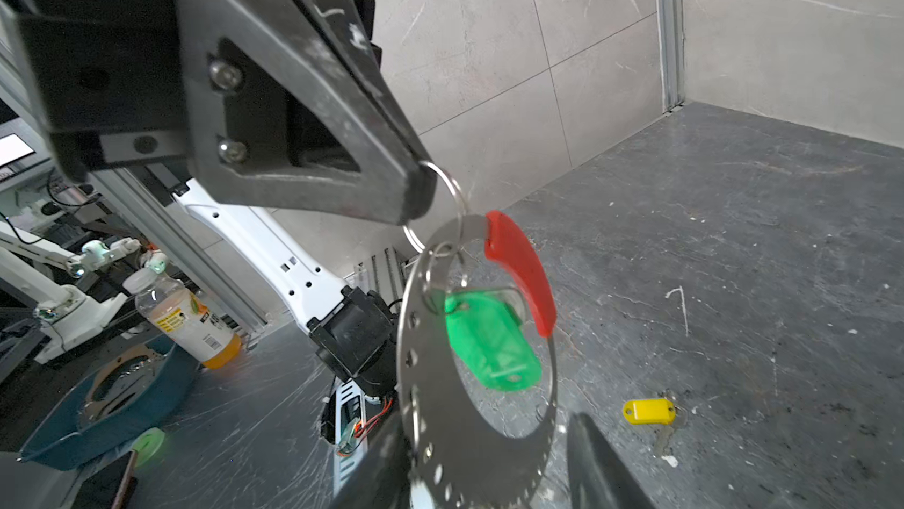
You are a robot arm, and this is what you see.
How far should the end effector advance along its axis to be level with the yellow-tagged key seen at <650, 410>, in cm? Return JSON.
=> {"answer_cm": 17.6}
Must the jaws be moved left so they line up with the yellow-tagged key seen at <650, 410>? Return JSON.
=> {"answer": false}
